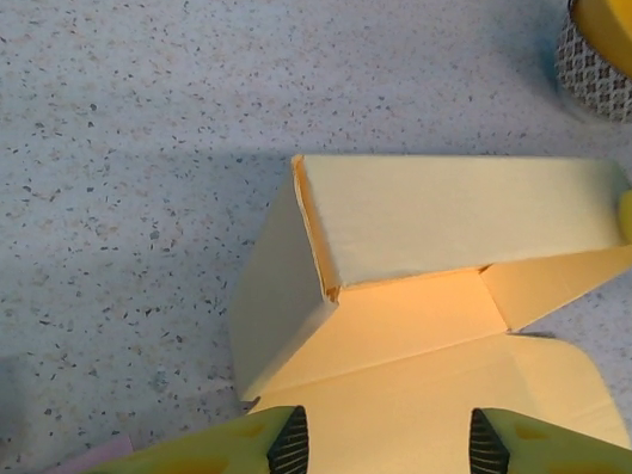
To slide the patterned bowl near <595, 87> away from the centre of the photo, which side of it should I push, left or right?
Left
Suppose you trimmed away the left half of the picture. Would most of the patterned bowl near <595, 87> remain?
Yes
